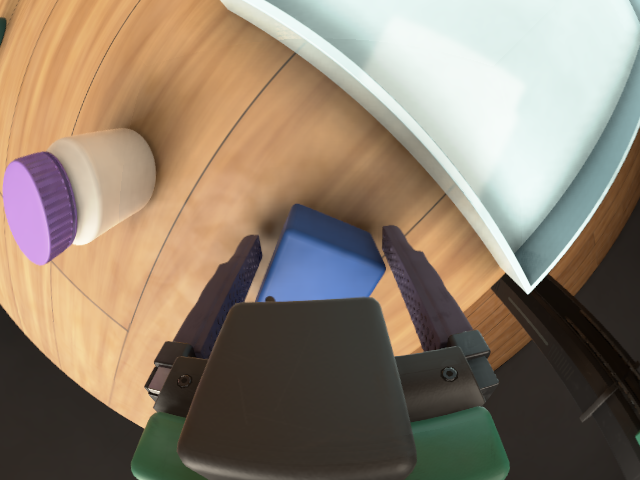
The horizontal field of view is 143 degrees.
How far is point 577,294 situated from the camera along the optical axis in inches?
47.30

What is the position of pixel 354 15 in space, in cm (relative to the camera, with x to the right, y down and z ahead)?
(2.1, -13.7, 11.3)

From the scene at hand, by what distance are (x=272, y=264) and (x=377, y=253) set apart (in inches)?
2.38

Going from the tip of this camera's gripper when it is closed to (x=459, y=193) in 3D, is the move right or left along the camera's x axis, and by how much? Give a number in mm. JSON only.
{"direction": "right", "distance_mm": 80}

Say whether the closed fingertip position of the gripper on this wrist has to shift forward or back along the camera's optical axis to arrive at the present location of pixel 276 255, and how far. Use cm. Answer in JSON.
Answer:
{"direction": "back", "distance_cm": 3.6}

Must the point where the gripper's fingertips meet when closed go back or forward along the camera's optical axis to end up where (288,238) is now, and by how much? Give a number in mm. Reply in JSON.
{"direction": "back", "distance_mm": 41}

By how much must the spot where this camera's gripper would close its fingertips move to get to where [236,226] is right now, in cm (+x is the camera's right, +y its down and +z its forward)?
(-6.1, -1.1, 0.9)

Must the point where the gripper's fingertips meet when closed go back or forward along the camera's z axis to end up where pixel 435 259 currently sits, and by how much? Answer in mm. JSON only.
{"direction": "forward", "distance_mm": 23}

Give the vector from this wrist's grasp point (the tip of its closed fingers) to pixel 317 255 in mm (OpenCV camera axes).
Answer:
(-2, 7, -37)

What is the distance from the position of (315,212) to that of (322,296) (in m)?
0.06

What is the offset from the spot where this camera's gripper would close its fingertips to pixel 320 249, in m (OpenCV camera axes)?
(0.000, 0.004, -0.039)

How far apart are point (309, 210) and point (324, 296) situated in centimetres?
5.6

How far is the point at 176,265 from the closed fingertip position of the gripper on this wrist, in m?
0.12

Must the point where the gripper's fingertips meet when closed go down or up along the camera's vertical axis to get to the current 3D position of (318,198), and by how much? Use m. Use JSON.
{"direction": "up", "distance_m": 0.029}

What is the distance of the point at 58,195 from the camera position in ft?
0.24

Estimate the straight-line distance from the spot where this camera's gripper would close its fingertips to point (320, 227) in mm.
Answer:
25

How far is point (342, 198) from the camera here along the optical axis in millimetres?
170

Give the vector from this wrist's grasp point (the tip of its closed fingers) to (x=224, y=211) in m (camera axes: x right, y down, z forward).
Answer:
(-0.068, -0.021, 0.004)

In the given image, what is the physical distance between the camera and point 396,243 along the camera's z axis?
139mm

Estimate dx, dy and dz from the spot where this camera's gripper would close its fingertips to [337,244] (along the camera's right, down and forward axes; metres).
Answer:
(0.008, 0.001, -0.034)
